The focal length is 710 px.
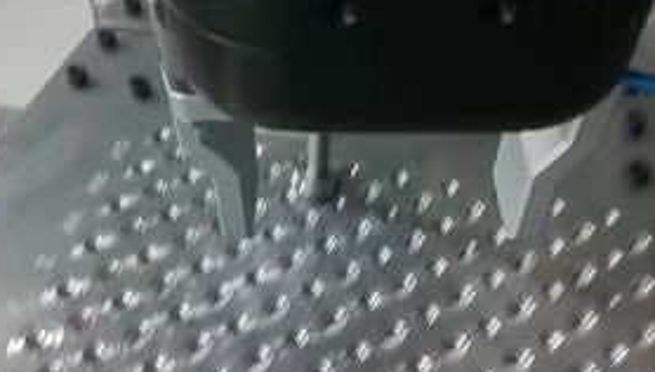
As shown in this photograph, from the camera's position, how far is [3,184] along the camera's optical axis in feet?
0.907

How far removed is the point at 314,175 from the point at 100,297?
0.088m

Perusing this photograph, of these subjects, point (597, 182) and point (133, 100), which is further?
point (133, 100)

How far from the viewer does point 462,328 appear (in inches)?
9.35

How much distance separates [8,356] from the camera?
22.5cm

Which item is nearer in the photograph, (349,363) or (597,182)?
(349,363)

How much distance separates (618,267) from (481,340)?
62 millimetres

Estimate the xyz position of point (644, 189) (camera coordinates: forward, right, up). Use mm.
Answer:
(283, 125, -1)

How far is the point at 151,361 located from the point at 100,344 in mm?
18

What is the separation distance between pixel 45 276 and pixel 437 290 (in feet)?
0.442

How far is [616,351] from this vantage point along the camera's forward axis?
233 mm

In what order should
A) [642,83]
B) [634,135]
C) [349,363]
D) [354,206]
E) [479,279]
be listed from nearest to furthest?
[349,363] → [479,279] → [354,206] → [634,135] → [642,83]

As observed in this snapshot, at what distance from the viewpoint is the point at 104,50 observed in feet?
1.108

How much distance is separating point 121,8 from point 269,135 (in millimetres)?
122

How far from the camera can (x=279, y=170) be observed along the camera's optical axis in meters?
0.284

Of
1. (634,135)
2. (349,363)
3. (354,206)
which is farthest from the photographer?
(634,135)

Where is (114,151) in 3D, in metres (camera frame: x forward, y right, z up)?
(0.291, -0.087, 0.014)

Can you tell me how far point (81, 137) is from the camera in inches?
11.66

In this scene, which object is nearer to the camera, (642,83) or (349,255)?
(349,255)

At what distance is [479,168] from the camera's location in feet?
0.948

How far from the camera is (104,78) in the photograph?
0.323 m

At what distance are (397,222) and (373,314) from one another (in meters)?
0.042

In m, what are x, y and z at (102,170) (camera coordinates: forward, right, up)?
(0.283, -0.089, 0.006)
